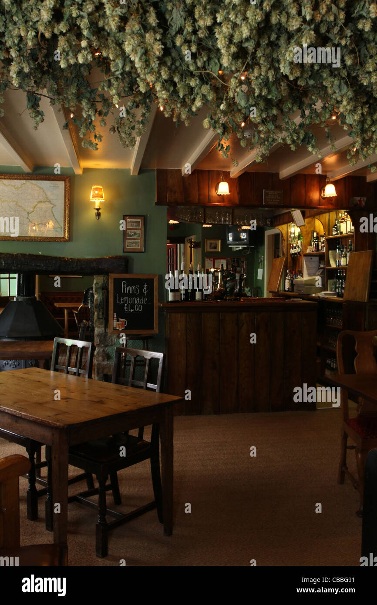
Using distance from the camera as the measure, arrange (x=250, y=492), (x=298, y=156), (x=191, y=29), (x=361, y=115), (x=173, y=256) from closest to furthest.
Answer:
(x=191, y=29) → (x=361, y=115) → (x=250, y=492) → (x=298, y=156) → (x=173, y=256)

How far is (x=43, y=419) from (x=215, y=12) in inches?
72.6

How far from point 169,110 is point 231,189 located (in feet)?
12.4

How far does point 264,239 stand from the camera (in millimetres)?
9055

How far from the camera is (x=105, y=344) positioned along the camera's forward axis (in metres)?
5.51

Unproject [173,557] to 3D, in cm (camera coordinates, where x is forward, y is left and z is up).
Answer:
(253, 8, -134)

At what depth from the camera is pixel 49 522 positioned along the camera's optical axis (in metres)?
2.84

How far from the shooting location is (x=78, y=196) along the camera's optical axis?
5.48 m

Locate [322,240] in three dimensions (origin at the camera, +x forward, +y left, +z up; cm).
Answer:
(712, -199, 93)

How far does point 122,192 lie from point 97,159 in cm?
56

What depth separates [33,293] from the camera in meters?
4.91

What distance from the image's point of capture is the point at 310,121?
202 centimetres

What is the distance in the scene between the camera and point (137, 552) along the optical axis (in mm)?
2580

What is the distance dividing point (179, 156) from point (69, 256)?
1685mm

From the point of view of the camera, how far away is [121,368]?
340 cm

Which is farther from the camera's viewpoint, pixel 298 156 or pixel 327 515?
pixel 298 156

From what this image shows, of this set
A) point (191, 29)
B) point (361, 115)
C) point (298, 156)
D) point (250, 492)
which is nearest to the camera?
point (191, 29)

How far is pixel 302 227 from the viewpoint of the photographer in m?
7.61

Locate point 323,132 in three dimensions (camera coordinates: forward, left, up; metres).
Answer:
(4.10, -1.15, 1.45)

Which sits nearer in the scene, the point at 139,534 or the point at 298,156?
the point at 139,534

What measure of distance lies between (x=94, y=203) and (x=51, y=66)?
3.71m

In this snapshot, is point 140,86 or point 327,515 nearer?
point 140,86

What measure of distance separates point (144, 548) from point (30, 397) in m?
1.05
